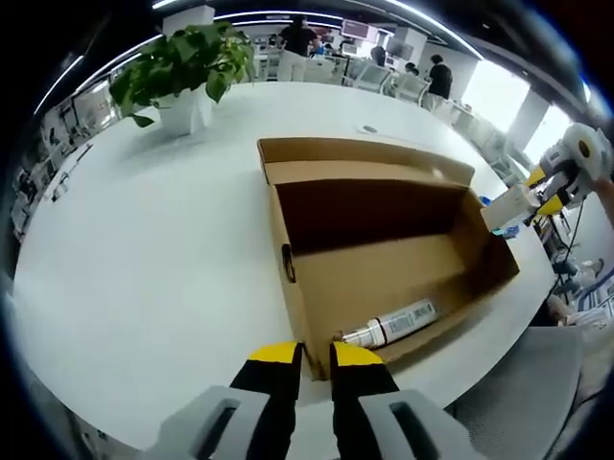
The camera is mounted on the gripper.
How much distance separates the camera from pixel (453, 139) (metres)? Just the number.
0.638
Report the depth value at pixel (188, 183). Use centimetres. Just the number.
27.4
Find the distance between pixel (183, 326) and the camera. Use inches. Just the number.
6.7
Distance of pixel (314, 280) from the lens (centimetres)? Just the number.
21.8
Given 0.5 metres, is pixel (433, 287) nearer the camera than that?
yes
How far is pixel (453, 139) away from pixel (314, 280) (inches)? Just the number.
35.6
